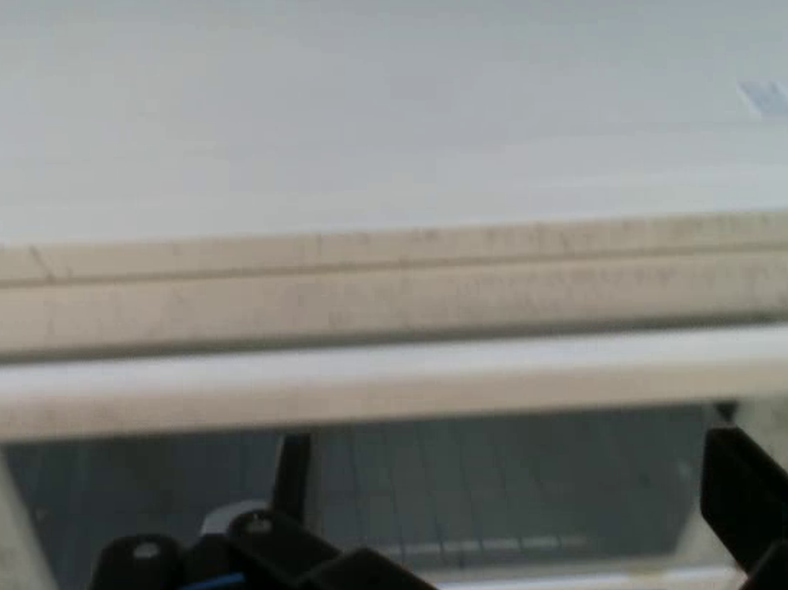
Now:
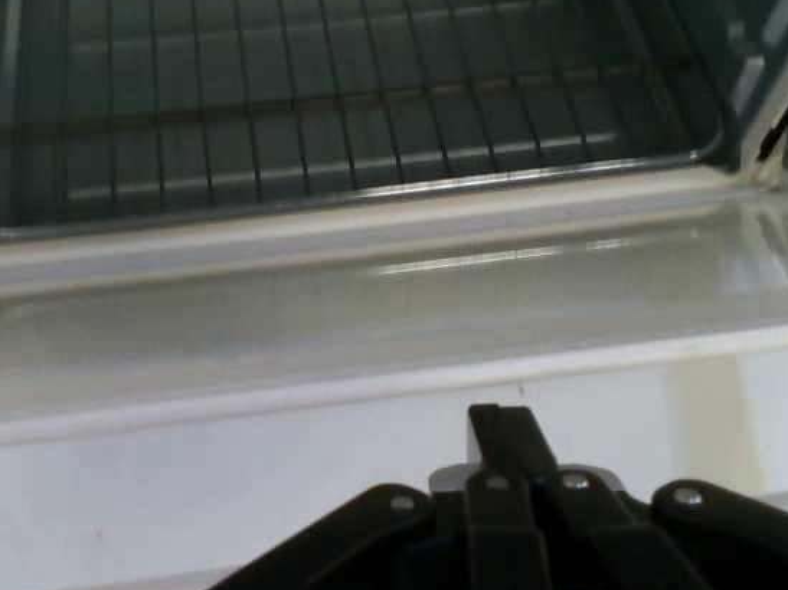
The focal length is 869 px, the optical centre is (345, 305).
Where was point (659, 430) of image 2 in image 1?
out of view
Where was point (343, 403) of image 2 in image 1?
out of view
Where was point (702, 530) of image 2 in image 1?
on the gripper
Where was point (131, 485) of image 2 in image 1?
out of view
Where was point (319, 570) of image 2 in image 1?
on the gripper
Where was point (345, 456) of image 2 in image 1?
out of view
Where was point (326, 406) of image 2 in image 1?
out of view
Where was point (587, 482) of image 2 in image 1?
on the gripper
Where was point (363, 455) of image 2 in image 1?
out of view
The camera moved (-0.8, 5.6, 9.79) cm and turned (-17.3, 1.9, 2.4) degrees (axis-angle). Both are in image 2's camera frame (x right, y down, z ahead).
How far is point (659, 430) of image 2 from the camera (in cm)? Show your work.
In image 1: out of view, so can't triangulate
Depth ≈ 39.3 cm
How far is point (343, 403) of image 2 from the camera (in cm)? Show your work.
In image 1: out of view, so can't triangulate
Depth ≈ 40.4 cm
